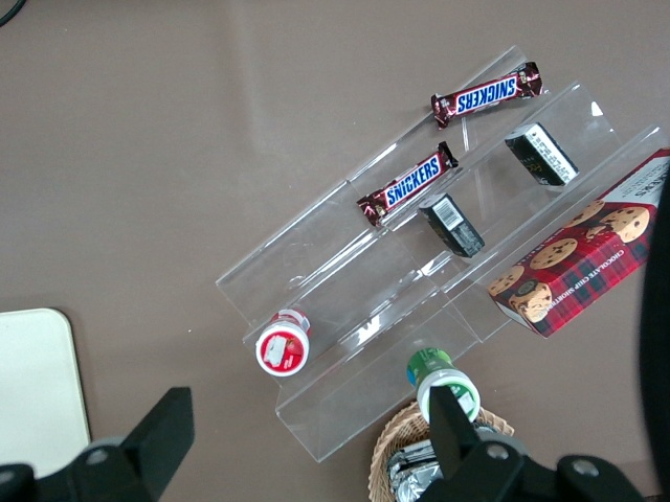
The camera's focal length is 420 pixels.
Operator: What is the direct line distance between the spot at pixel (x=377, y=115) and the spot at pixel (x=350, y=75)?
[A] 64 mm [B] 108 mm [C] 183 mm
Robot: [A]
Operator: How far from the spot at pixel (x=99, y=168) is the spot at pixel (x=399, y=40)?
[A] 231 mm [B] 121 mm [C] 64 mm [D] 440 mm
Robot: [D]
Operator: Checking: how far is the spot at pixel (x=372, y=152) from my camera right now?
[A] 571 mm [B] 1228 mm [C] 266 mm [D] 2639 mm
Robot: [A]
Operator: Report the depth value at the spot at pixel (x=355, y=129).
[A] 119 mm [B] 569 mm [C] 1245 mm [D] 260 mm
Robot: [B]
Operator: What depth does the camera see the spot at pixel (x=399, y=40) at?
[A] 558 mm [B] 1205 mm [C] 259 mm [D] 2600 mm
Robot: [A]
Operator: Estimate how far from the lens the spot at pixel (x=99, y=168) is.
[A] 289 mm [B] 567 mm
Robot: [B]
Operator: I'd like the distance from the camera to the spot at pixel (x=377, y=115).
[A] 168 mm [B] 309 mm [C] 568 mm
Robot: [C]
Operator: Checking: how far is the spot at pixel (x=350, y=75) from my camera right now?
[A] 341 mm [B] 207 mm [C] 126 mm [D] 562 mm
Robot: [D]
